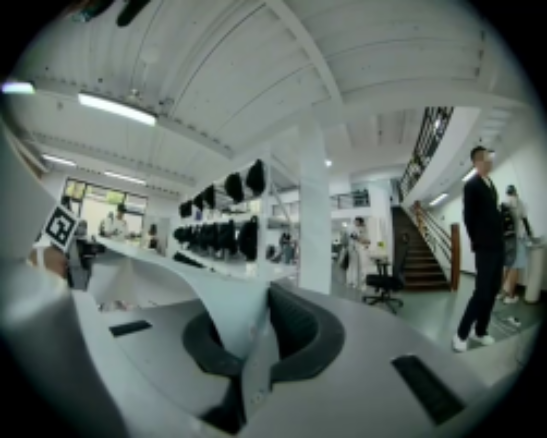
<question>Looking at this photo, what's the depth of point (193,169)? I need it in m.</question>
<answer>2.74 metres</answer>
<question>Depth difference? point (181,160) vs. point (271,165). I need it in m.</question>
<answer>1.43 metres</answer>
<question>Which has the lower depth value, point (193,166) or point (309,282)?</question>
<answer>point (309,282)</answer>
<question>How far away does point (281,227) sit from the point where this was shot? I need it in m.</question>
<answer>1.42 metres</answer>
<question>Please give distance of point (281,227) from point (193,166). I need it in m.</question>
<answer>2.59 metres</answer>
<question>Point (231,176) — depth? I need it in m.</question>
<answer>0.99 metres</answer>
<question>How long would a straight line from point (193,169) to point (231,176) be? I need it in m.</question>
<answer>2.49 metres</answer>
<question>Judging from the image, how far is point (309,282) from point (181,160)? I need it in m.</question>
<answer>3.20 metres</answer>
